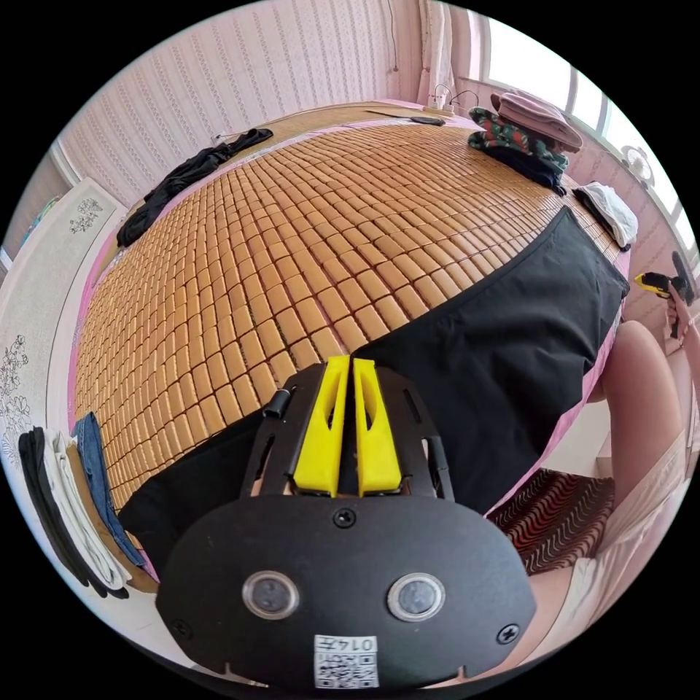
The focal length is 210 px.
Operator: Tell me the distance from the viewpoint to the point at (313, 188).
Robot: about 13.1 inches
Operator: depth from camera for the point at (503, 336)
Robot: about 7.9 inches
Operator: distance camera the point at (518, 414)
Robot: about 6.9 inches
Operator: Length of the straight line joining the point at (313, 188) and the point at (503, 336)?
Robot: about 16.9 inches
